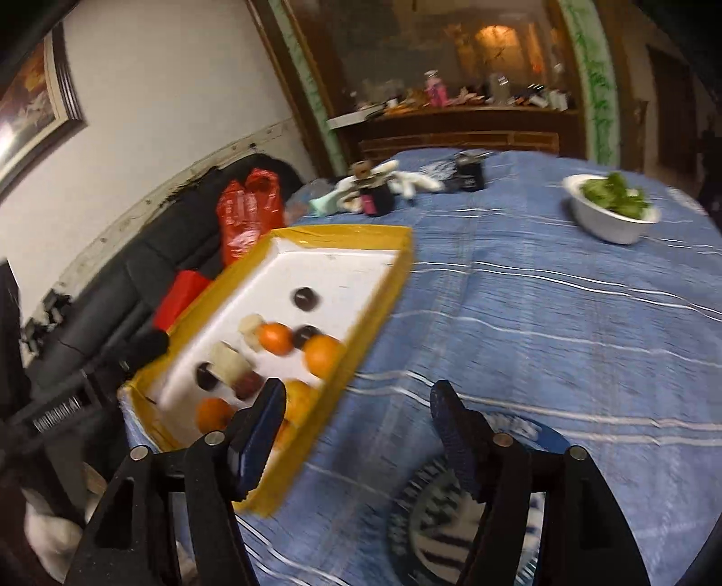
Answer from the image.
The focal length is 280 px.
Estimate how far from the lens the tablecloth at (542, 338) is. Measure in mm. 192 millimeters
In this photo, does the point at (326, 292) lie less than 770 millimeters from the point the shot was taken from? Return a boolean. true
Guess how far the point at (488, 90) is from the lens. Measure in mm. 822 millimeters
